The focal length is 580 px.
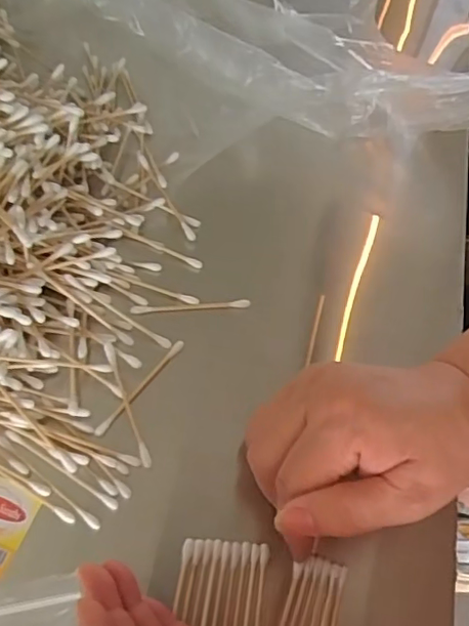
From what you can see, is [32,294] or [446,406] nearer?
[446,406]

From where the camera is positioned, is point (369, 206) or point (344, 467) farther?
point (369, 206)

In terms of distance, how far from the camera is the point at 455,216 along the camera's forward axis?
18.39 inches

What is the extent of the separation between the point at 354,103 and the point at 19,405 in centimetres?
30.2

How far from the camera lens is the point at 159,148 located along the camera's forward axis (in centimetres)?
41.8

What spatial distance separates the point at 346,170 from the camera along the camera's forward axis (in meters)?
0.45

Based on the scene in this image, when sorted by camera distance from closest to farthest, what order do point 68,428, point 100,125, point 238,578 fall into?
point 238,578, point 68,428, point 100,125

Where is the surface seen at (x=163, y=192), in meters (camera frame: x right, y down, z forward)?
(-0.046, -0.078, 0.383)

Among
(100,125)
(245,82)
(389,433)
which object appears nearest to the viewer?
(389,433)

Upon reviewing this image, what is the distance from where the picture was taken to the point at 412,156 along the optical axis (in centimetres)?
44.8

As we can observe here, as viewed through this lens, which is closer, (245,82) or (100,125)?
(100,125)

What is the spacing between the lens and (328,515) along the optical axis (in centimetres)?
24.2

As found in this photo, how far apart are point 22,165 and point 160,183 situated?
9.1 cm

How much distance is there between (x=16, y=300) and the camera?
30.8 cm

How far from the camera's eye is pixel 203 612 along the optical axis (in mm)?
261

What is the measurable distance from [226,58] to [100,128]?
0.11m

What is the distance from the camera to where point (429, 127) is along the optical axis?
423 millimetres

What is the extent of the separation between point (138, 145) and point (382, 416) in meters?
0.26

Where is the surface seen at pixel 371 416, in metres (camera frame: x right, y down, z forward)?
(0.059, 0.045, 0.248)

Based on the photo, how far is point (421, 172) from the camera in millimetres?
454

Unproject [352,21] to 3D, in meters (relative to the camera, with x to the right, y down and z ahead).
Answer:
(0.094, -0.233, 0.482)

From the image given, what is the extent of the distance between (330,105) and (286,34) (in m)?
0.07

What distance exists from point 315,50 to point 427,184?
13.0cm
